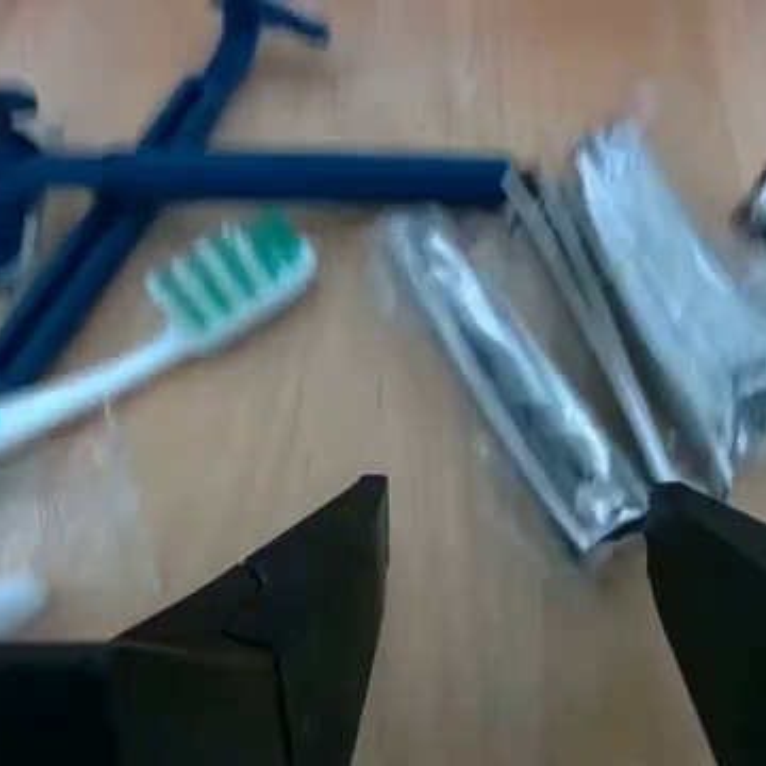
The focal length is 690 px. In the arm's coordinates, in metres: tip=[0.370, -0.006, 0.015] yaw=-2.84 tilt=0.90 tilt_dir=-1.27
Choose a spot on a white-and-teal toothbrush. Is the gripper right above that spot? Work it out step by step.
White-and-teal toothbrush: pixel (222, 288)
Going straight down, the gripper lands at: (505, 531)
Error right in the image ≈ -0.054 m
Error up in the image ≈ 0.043 m
Image right, in the arm's axes = (cos(yaw), sin(yaw)) = (cos(-2.84), sin(-2.84)) = (-0.955, -0.297)
Image up, in the arm's axes = (-sin(yaw), cos(yaw)) = (0.297, -0.955)
Move = error right × image right + error up × image up = -0.054 × (-0.955, -0.297) + 0.043 × (0.297, -0.955) = (0.064, -0.025) m
Goal = tip + move = (0.370, -0.006) + (0.064, -0.025) = (0.434, -0.031) m
Length of the move = √(0.064² + (-0.025)²) = 0.069 m
Lined up (within 0.02 m)? 0.069 ≥ 0.02, so no
